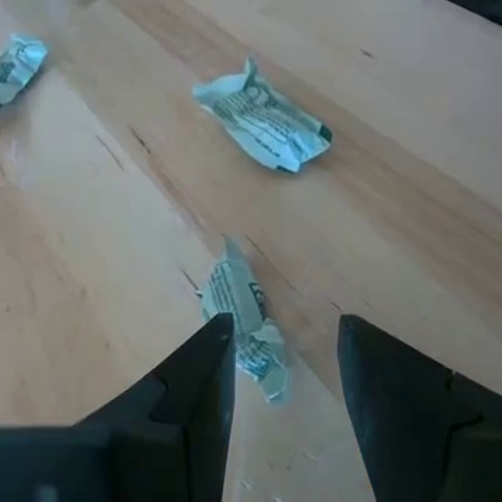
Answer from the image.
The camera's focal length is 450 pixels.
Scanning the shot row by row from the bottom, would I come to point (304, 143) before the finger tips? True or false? false
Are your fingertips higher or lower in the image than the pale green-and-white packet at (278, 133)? lower
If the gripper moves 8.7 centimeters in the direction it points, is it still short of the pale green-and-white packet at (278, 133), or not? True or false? false
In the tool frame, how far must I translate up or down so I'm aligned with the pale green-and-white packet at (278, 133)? up 4.2 centimeters
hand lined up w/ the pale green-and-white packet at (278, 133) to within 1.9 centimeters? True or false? false
